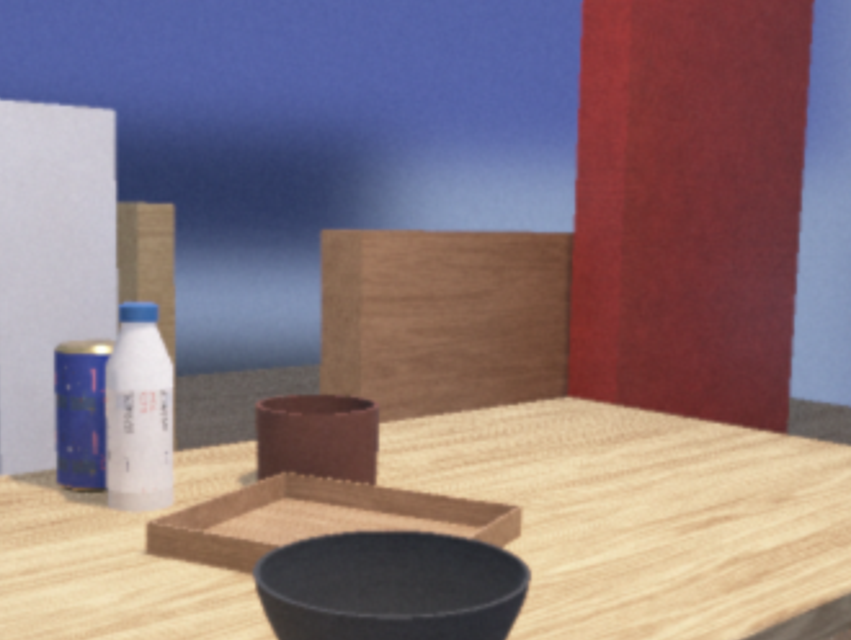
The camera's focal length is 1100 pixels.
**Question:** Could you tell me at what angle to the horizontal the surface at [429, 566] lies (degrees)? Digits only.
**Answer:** 69

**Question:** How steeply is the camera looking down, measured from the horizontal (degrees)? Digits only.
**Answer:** 5

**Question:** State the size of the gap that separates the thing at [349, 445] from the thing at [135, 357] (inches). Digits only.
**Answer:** 3.0

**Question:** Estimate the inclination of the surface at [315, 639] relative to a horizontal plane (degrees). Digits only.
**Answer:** 69

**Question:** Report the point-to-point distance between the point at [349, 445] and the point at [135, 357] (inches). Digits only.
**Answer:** 7.4

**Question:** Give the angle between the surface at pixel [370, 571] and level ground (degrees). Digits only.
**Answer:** 67

